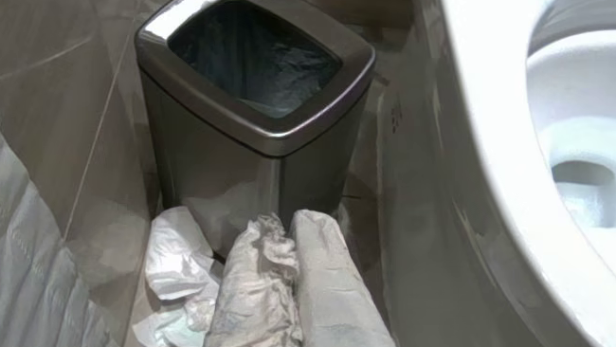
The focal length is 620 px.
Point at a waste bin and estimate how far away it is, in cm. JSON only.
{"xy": [253, 111], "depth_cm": 59.7}
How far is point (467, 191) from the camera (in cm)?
43.7
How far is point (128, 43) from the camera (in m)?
0.671
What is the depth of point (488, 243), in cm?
41.4
